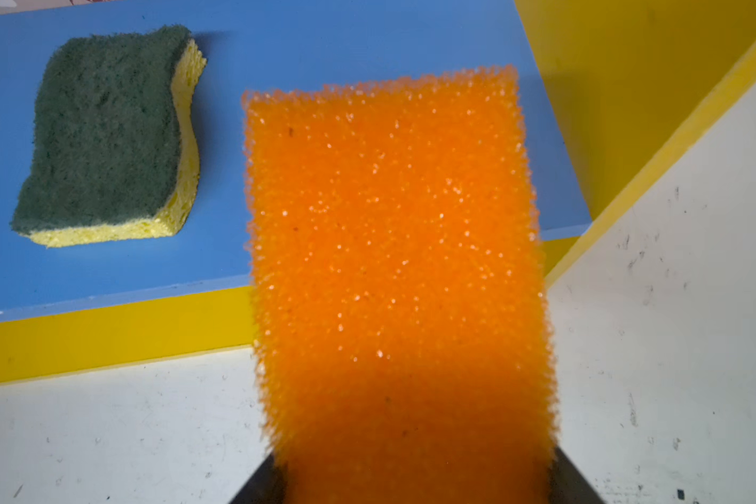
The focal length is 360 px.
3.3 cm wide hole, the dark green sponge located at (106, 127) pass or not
No

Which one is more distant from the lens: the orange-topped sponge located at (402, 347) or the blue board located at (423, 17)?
The blue board

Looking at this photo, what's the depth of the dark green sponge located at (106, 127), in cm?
Around 17 cm

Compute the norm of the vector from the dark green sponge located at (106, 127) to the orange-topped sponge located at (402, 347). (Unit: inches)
Around 7 in

